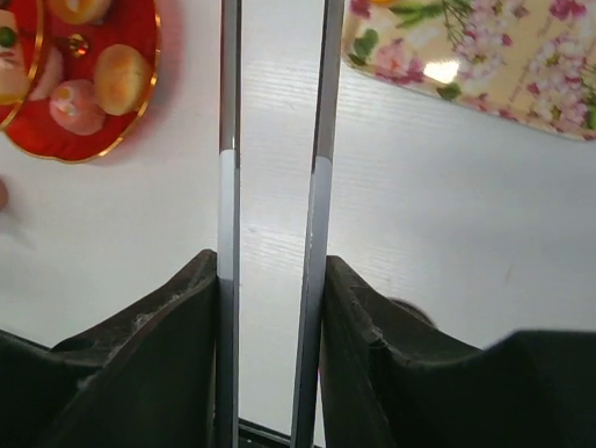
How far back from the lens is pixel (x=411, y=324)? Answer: About 8.7 cm.
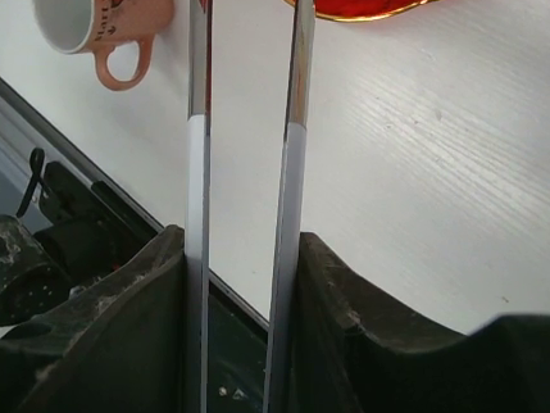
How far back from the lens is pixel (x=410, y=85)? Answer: About 30.3 cm.
